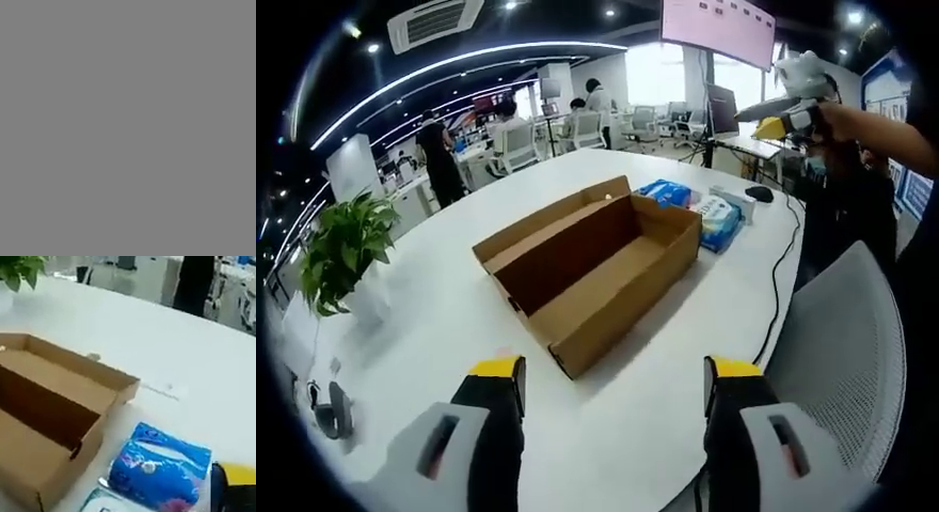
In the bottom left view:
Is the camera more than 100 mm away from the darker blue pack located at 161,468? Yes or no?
yes
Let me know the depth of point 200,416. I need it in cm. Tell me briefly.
Measured from the camera, point 200,416 is 54.0 cm away.
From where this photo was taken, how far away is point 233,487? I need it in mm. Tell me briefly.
The depth of point 233,487 is 86 mm.
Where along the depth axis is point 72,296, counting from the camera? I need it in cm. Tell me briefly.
Measured from the camera, point 72,296 is 103.5 cm away.
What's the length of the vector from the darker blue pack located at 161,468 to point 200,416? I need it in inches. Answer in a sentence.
Measured point to point, the darker blue pack located at 161,468 and point 200,416 are 9.2 in apart.
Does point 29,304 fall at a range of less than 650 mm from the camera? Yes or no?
no
